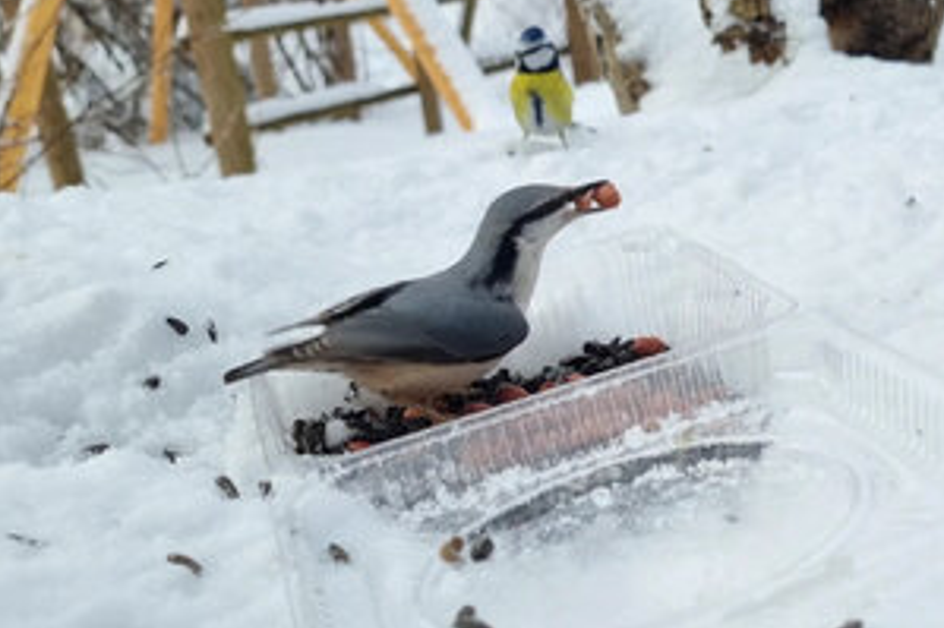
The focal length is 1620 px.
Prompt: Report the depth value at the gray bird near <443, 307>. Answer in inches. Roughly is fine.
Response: 20 inches.

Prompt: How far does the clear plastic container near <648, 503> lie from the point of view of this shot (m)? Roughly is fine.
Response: 0.48 meters.

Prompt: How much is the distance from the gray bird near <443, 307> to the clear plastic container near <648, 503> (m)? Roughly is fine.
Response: 0.09 meters.

